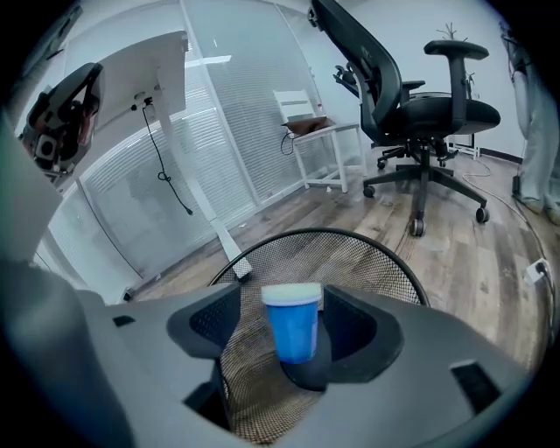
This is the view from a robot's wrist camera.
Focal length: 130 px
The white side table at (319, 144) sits 1250 mm from the camera.
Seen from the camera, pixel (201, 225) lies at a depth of 839 mm.
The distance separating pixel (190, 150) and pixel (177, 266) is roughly 760 mm.
